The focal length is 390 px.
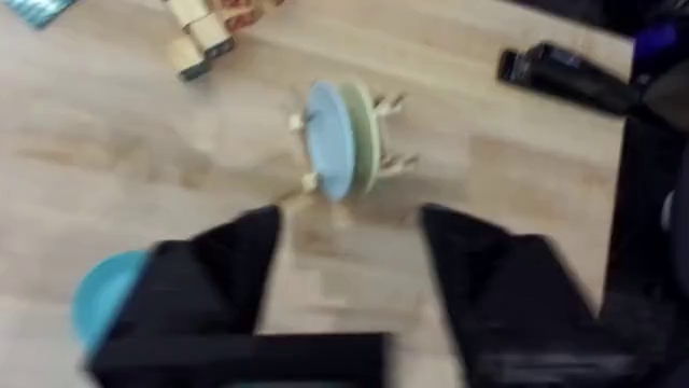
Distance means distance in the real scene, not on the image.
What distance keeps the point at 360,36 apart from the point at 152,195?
0.945ft

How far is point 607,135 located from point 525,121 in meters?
0.12

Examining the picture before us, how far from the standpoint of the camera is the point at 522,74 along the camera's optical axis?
1.569 ft

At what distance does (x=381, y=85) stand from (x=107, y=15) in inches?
11.74

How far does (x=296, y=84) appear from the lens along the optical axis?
0.44 m

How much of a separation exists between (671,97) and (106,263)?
1758mm

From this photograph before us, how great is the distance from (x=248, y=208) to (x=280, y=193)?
0.124 feet

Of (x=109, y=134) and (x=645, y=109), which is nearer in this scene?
(x=109, y=134)

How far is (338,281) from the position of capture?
0.43 meters

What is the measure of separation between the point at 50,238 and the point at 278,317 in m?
0.24

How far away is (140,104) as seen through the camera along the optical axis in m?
0.41

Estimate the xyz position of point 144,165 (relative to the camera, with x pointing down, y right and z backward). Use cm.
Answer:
(-2.4, -21.0, -40.5)

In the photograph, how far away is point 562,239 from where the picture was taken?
19.24 inches

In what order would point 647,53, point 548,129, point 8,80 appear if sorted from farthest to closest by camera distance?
point 647,53 > point 548,129 > point 8,80

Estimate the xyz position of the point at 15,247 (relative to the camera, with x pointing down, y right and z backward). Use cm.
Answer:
(5.7, -32.2, -38.0)

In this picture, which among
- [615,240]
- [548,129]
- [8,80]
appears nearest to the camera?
[8,80]

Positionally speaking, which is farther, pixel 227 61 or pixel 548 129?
pixel 548 129

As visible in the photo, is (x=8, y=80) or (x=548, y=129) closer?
(x=8, y=80)

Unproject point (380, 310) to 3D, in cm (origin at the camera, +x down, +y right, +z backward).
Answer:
(13.7, 3.5, -44.2)

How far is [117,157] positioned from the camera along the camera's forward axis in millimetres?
400

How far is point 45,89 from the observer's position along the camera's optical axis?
0.39 meters

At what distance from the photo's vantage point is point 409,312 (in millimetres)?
448

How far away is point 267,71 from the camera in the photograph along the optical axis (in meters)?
0.43
